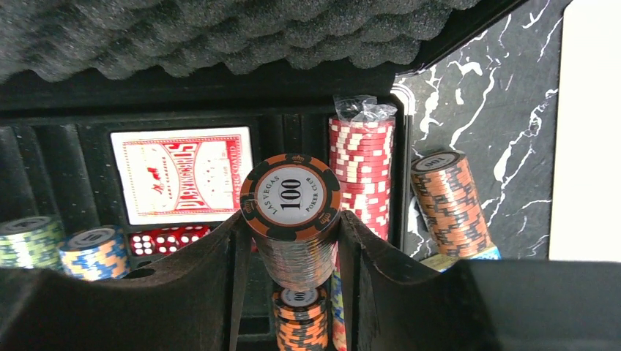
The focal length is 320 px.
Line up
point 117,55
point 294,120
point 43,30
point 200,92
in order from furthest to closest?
1. point 294,120
2. point 200,92
3. point 117,55
4. point 43,30

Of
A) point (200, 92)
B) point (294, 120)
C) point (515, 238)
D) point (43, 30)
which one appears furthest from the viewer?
point (515, 238)

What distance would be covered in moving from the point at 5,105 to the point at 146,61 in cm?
10.1

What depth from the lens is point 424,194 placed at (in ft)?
0.701

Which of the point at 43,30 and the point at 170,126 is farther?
the point at 170,126

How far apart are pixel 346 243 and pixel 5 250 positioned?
0.751 ft

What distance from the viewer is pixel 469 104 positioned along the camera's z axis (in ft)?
0.744

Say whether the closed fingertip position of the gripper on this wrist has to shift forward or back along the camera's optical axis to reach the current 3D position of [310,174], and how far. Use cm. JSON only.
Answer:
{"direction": "back", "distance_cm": 2.1}

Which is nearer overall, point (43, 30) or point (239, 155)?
point (43, 30)

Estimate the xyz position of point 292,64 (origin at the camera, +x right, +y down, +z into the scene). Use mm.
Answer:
(-10, -63, 174)

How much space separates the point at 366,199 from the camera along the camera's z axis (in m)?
0.196

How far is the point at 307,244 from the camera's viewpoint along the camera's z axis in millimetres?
116

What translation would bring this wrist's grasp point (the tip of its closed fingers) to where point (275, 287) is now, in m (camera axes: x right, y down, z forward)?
(-0.019, 0.066, 0.093)

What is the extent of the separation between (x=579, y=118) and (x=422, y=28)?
0.180 meters

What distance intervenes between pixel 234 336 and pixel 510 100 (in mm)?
234

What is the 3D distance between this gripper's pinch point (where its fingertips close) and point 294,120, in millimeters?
80

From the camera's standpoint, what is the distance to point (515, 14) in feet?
0.688

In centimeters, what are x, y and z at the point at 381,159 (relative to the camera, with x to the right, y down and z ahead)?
(4.2, -1.1, 19.1)

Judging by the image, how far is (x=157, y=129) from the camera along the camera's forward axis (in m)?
0.204

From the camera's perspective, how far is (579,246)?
25.7cm

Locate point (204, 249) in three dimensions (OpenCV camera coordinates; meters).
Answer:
(-0.031, 0.021, 0.093)

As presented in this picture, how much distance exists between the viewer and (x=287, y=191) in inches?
4.87

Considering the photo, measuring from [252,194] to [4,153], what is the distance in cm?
21.2

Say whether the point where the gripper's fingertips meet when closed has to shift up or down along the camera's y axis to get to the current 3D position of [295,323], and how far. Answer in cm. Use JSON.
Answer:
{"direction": "down", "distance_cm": 8.5}

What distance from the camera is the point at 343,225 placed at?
0.404 ft

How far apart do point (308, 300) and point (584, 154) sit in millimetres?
233

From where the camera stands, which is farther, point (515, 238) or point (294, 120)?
point (515, 238)
